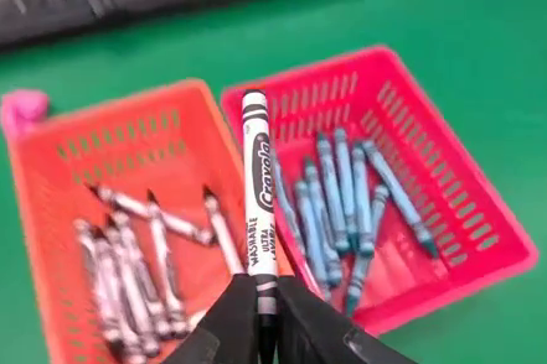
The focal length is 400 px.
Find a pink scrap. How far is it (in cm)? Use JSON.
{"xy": [21, 110], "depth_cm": 28.8}
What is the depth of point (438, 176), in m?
0.241
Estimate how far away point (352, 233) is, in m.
0.246
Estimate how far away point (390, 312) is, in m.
0.215
